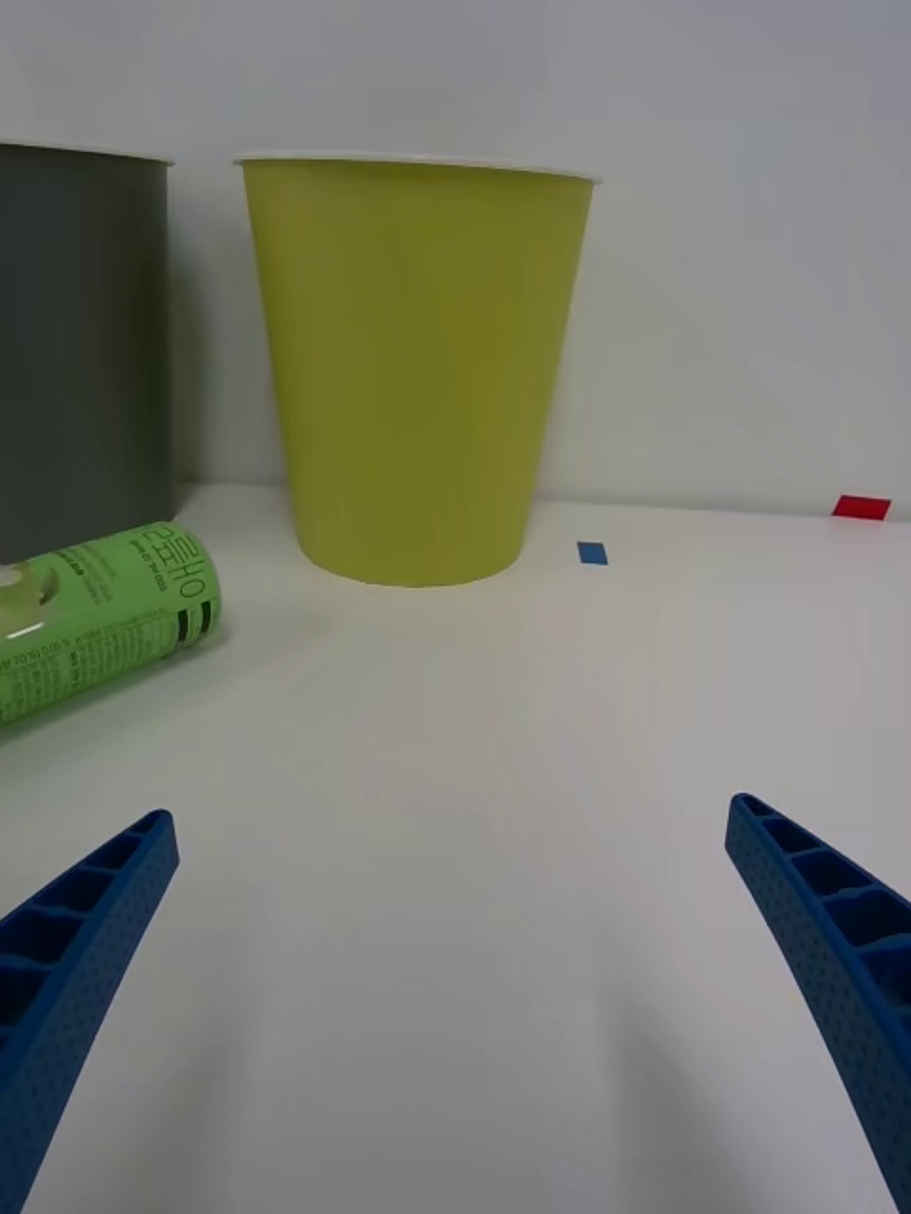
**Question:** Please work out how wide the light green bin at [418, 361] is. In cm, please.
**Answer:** I'd say 16.8cm.

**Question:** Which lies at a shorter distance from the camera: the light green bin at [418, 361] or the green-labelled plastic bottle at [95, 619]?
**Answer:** The green-labelled plastic bottle is nearer.

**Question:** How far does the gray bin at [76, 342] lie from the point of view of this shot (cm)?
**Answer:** Estimated at 41.5cm.

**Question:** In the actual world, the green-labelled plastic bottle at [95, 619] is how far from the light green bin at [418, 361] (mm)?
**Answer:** Roughly 204mm in a straight line.

